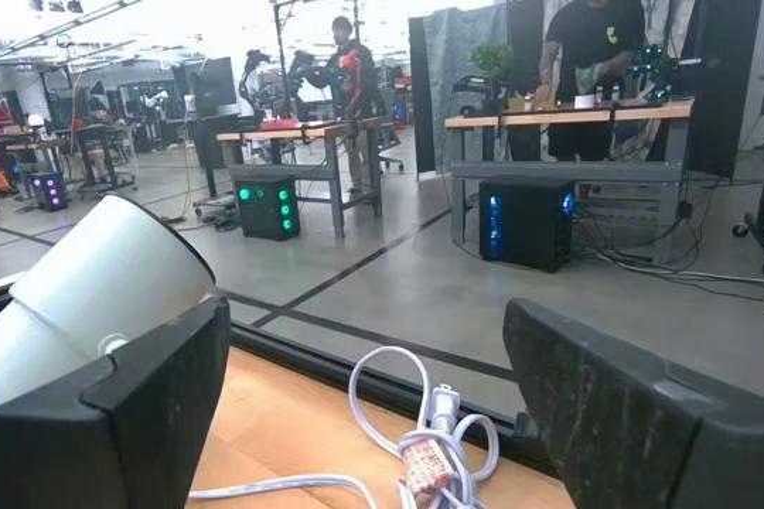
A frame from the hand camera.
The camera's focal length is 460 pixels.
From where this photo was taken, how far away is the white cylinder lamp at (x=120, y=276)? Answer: 28.6 cm.
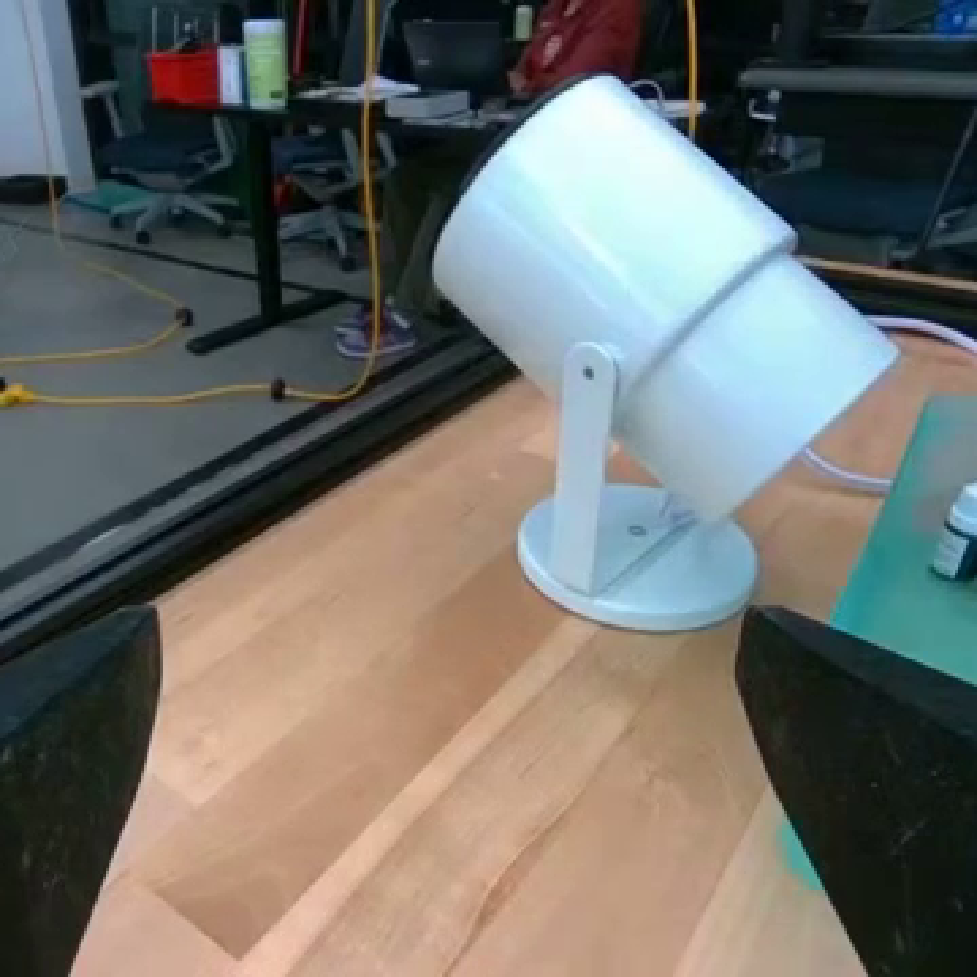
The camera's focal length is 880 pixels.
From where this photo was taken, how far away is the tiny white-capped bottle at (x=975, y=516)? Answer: 37.5 cm.
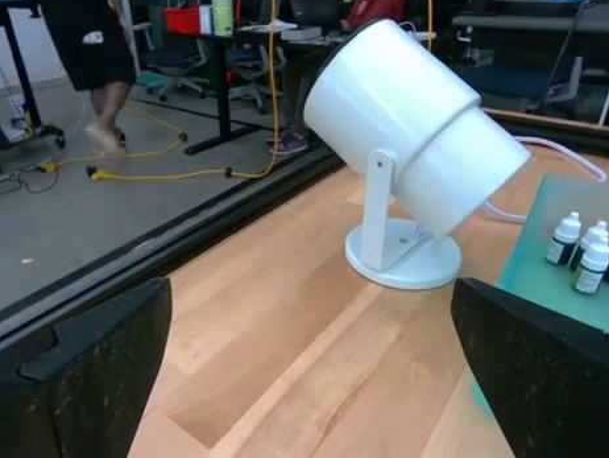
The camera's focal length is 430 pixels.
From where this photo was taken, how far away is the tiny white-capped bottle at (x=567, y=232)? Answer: 37.5 cm.
